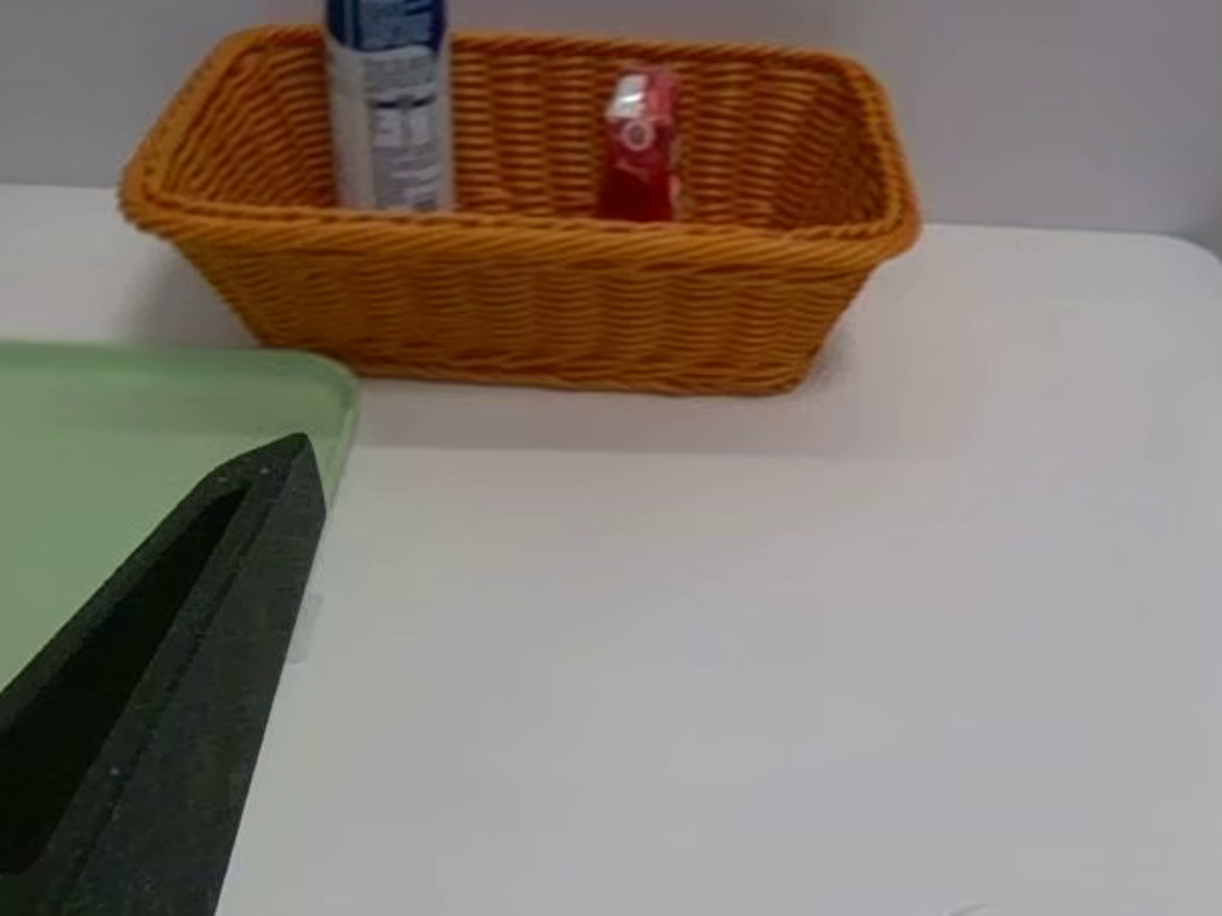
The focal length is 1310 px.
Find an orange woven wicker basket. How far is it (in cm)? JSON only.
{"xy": [510, 288], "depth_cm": 48.0}
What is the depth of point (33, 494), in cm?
46.1
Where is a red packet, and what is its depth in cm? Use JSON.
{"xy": [637, 103], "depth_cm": 50.2}
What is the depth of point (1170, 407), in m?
0.55
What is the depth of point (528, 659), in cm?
41.9
